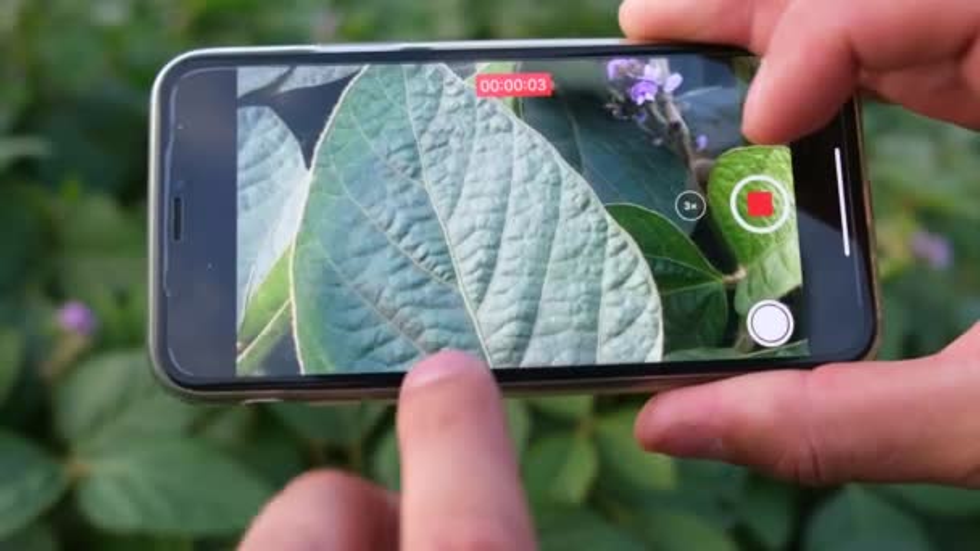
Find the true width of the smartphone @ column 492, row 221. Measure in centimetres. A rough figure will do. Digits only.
7

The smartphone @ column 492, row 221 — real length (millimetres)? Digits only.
144

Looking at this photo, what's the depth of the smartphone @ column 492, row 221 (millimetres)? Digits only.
329

